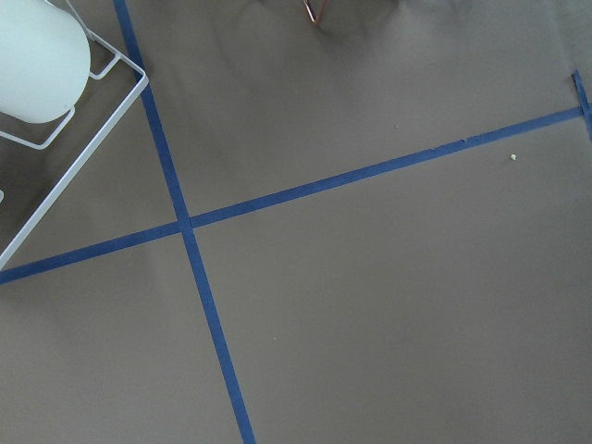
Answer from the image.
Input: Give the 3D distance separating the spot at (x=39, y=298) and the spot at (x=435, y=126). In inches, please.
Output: 14.8
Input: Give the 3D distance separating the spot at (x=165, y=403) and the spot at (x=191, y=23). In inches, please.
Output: 12.9
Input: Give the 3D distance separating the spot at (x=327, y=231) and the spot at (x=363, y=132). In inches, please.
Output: 3.8
